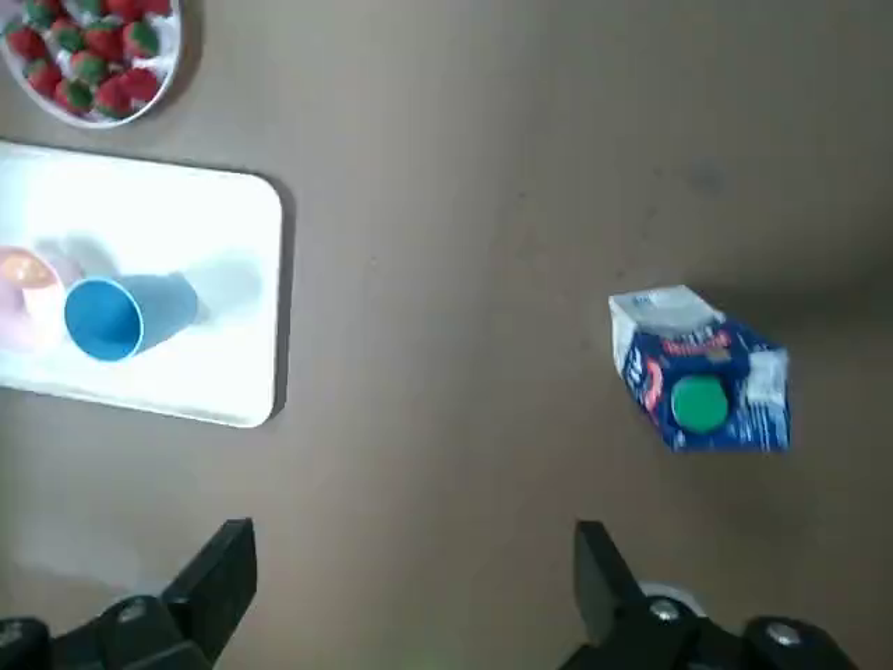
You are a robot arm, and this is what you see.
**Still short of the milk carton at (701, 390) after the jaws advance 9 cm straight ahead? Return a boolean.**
True

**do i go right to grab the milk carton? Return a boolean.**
True

